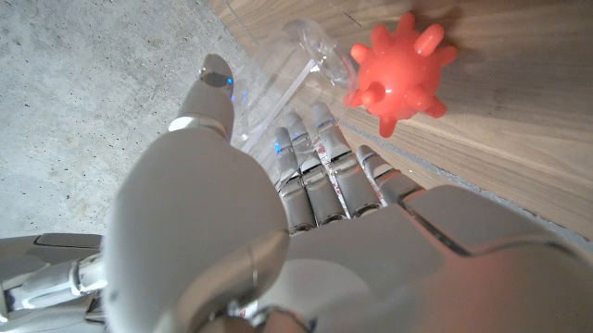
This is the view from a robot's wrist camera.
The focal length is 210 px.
Depth to the point at (55, 208), please. [meters]
About 0.673 m
In terms of depth, which comes first from the camera: the point at (189, 48) or the point at (460, 14)?
The point at (460, 14)
I want the one farther from the camera, the point at (75, 133) or the point at (403, 115).
The point at (75, 133)
How far does the camera sit from the point at (94, 232)? [meters]
About 0.748 m
The point at (75, 133) is how far from the point at (55, 208)? [meters]
About 0.258 m
In this picture, how far from the camera is the point at (470, 67)? [meters]
About 0.127 m
Any idea how far the point at (94, 232) is from the point at (470, 67)? [meters]
About 1.067 m
